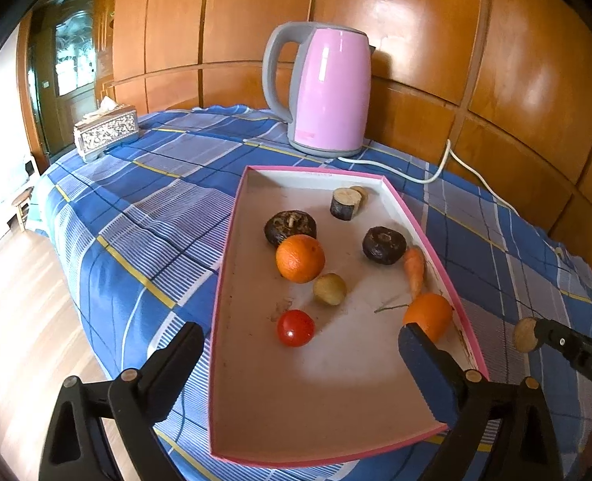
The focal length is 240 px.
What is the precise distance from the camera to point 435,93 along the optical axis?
385 mm

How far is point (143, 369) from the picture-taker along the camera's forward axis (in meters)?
0.063

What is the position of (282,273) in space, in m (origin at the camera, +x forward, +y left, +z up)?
(0.183, 0.010, -0.025)

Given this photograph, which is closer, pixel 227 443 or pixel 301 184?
pixel 227 443

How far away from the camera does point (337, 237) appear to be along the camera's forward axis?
0.805 ft

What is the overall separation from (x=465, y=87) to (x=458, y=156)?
16.8 cm

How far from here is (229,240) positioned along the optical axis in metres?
0.193

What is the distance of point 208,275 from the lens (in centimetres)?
19.6

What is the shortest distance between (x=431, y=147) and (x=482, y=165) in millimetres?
133

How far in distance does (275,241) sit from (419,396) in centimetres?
17.5

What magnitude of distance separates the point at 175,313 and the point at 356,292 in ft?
0.489

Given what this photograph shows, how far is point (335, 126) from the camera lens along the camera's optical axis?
1.198 feet

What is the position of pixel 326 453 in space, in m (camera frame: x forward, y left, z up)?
(0.098, -0.017, -0.123)

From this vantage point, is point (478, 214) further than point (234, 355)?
Yes

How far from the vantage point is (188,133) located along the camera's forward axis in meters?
0.480

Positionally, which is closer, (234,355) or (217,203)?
(234,355)

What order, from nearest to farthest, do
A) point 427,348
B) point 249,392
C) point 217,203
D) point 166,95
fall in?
point 427,348, point 249,392, point 217,203, point 166,95

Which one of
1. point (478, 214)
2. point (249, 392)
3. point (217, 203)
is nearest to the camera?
point (249, 392)

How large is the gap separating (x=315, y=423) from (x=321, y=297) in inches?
3.54

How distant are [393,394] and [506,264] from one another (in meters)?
0.292

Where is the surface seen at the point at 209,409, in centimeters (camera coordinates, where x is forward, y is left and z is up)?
(9.5, 4.5, -8.5)

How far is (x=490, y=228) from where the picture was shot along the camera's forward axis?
322mm

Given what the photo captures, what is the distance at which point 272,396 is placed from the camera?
12.8 centimetres
